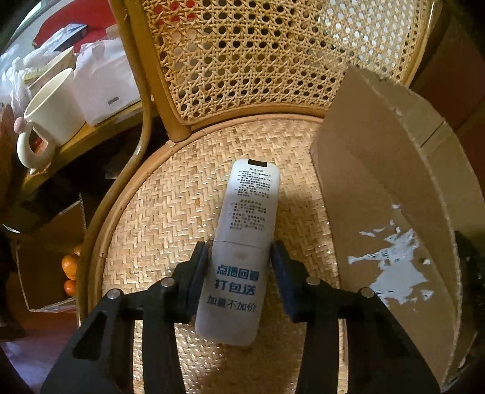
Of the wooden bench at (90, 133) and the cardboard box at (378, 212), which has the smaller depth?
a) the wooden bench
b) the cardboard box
b) the cardboard box
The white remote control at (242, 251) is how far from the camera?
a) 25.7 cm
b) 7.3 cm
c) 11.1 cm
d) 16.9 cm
c) 11.1 cm
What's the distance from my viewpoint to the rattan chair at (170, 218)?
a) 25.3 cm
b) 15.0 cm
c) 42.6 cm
b) 15.0 cm
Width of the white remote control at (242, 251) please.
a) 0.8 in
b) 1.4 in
b) 1.4 in
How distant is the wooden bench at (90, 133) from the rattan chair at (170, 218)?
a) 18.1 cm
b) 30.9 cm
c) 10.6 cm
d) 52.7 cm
a) 18.1 cm
